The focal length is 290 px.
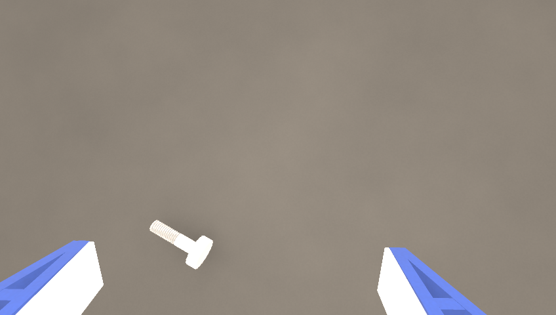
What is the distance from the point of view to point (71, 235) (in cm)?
14.9

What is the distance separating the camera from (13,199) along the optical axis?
0.508 ft

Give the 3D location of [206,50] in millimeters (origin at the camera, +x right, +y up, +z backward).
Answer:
(-39, 58, -157)

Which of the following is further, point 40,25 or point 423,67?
point 40,25

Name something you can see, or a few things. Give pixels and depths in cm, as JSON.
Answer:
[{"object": "bolt", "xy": [185, 243], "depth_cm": 13.4}]

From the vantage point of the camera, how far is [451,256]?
0.435 ft

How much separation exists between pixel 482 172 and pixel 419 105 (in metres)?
0.042

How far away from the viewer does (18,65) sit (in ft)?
0.544

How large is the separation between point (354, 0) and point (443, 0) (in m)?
0.045

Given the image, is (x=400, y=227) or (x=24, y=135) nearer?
(x=400, y=227)

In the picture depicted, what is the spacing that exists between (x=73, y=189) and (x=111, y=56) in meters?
0.076

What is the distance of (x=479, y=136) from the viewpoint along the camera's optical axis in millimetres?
139

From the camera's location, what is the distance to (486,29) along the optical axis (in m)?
0.145

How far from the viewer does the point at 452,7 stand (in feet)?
0.487

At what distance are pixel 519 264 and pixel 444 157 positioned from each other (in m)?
0.056

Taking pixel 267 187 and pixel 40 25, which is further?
pixel 40 25

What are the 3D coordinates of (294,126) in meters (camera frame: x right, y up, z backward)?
(0.008, 0.016, -0.147)

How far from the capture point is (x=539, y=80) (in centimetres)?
14.0
